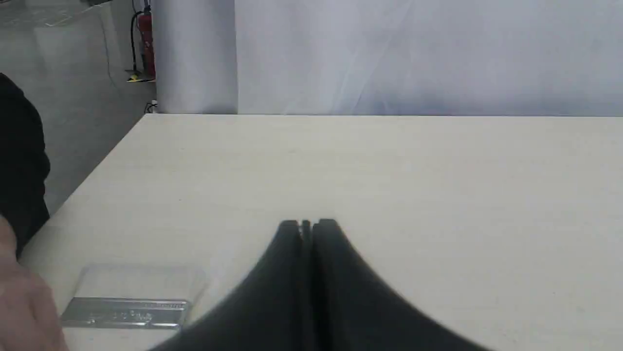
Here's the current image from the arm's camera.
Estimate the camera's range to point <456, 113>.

Along the camera's viewing axis, point <456, 113> is 37.4 centimeters out.

